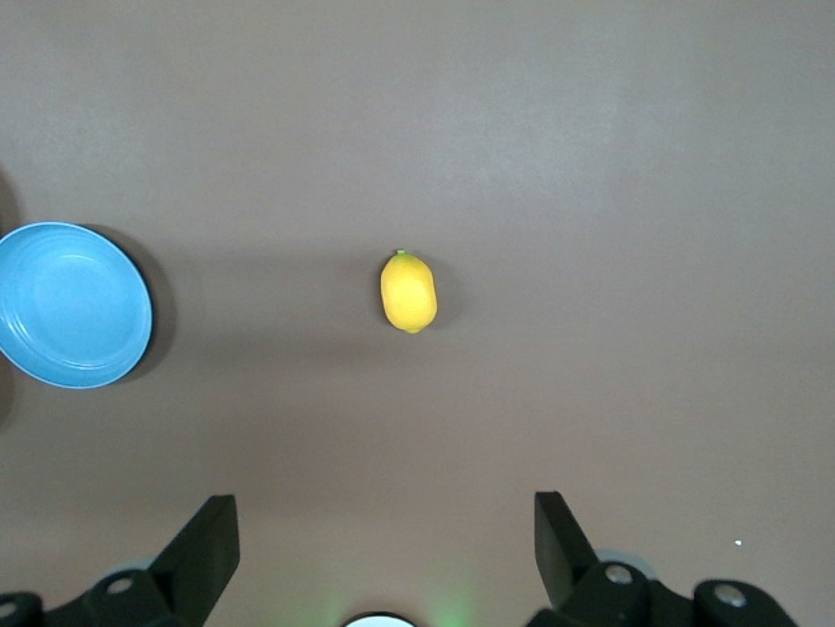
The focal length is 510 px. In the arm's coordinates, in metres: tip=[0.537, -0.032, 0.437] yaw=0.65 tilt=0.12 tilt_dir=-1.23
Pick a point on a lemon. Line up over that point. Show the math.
Lemon: pixel (407, 284)
Going straight down, the gripper lands at: (419, 290)
Offset right in the image ≈ -0.013 m
Offset up in the image ≈ 0.006 m
Image right, in the arm's axes = (cos(yaw), sin(yaw)) = (cos(0.65), sin(0.65)) = (0.796, 0.605)
Image up, in the arm's axes = (-sin(yaw), cos(yaw)) = (-0.605, 0.796)
Move = offset right * image right + offset up * image up = -0.013 * (0.796, 0.605) + 0.006 * (-0.605, 0.796) = (-0.014, -0.003) m
Target = tip + move = (0.537, -0.032) + (-0.014, -0.003) = (0.523, -0.035) m
Length of the move = sqrt((-0.014)^2 + (-0.003)^2) = 0.014 m
Lined up before moving (within 0.02 m)? 0.014 < 0.02, so yes
